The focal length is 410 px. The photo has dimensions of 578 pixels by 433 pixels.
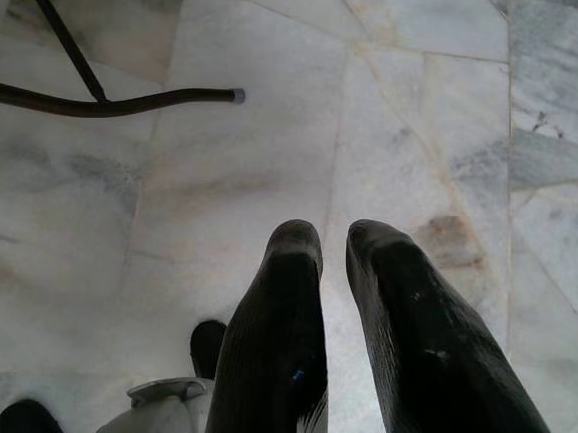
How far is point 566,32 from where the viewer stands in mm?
767

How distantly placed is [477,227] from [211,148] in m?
0.47

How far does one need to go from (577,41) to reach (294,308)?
0.96 metres

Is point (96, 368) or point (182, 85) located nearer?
point (96, 368)

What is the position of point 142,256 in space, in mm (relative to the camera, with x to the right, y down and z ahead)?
(-231, 63, 638)

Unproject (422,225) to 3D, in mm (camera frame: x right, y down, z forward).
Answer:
(224, 16, 678)

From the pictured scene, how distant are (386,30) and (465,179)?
0.31 m

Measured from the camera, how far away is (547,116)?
0.73m

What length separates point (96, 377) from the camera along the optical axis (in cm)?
60.5

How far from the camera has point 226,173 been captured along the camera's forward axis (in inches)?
26.38

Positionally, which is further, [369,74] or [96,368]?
[369,74]

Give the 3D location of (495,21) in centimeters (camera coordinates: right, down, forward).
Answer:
(39.8, -37.6, 76.3)

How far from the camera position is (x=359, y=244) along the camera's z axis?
0.276 feet

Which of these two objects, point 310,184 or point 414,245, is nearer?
point 414,245

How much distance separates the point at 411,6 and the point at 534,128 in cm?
32.2

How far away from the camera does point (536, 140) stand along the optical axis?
72.0 cm

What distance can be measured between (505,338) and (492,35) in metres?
0.55

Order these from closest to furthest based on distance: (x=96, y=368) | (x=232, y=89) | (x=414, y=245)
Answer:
(x=414, y=245) → (x=96, y=368) → (x=232, y=89)

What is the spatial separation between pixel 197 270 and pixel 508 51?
69.5 centimetres

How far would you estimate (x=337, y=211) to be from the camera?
26.46 inches

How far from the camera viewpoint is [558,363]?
65.6 cm

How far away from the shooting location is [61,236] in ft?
2.09

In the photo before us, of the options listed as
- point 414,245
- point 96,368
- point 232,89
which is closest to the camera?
point 414,245
